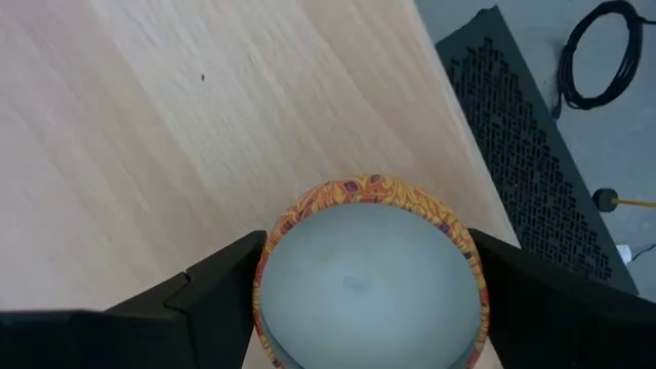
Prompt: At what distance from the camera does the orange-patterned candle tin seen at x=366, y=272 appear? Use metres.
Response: Roughly 0.083 metres

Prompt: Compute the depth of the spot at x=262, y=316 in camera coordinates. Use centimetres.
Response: Roughly 8.6 centimetres

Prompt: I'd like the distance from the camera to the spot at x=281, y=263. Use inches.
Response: Roughly 3.3 inches

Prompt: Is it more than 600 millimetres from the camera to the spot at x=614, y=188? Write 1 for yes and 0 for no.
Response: 1

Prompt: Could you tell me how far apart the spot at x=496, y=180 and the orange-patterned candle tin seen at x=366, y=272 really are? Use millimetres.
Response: Roughly 547 millimetres

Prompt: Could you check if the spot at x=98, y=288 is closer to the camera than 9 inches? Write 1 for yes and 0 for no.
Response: 1

